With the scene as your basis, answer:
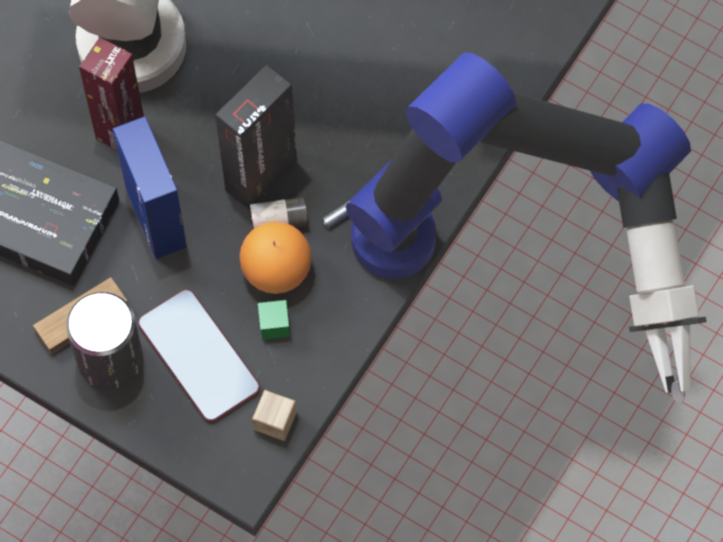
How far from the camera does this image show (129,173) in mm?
2842

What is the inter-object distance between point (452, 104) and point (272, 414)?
51.3 centimetres

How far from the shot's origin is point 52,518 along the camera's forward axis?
363.1 centimetres

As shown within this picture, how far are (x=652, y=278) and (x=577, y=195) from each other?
1.210 m

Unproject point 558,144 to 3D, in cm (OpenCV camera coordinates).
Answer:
(19.3, -12.3, 254.7)

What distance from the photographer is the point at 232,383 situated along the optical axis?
287.5 centimetres

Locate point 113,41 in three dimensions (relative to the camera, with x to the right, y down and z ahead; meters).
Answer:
(-0.282, -0.261, 2.962)

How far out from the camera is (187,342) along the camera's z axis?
9.494 ft

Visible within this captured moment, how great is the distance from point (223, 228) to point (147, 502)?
0.790 meters

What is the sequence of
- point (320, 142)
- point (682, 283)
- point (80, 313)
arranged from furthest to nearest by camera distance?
point (320, 142) > point (80, 313) > point (682, 283)

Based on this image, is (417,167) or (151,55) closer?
(417,167)

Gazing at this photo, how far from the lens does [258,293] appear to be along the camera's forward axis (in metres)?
2.925

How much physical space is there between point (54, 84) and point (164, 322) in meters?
0.331

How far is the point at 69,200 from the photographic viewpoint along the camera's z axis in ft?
9.619

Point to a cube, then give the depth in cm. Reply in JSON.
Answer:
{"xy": [274, 320], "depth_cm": 287.9}

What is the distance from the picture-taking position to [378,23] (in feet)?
10.030

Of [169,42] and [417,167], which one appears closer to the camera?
[417,167]

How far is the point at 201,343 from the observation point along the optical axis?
2.893 meters
